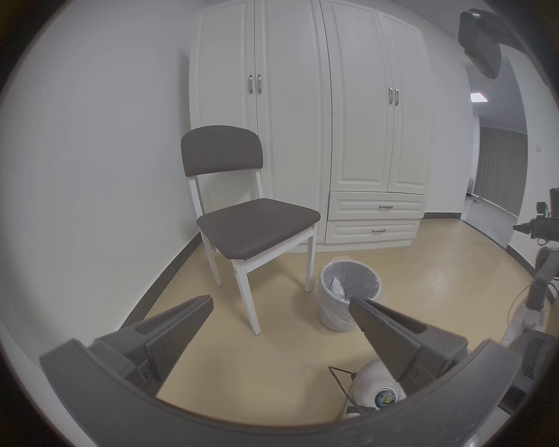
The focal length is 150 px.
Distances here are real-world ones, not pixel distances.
Measured point to point, pixel 394,134 and pixel 282,299 are 113.9 cm apart.
The range from the camera to pixel 382,260 is 91.2 cm.
Between pixel 325,293 and pixel 282,299, the one closer to the camera is pixel 325,293.
The distance from pixel 149,152 to pixel 325,293 is 110.0 cm.
distance from pixel 382,260 to pixel 164,269 is roughly 143.1 cm
Between pixel 164,269 and pixel 149,152, the more distant from the lens is pixel 164,269.
In this image, the depth of pixel 394,134 is roughly 68.1 cm.
